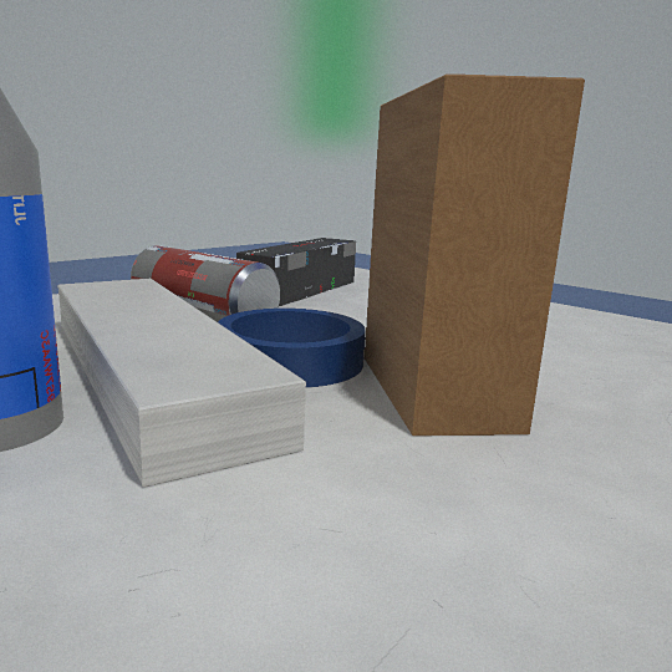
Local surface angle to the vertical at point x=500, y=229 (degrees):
0
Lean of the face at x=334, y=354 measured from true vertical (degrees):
0
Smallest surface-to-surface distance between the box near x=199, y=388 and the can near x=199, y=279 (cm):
0.5
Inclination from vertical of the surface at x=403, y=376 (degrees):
0
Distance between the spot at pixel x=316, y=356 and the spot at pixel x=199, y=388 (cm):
10.6
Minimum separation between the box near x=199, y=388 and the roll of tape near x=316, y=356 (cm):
0.5
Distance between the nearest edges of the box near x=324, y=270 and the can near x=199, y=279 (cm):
3.3
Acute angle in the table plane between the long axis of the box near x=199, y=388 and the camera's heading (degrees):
33
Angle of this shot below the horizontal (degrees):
16
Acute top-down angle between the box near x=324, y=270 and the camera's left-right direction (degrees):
62
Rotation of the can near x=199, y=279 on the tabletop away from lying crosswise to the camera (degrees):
37
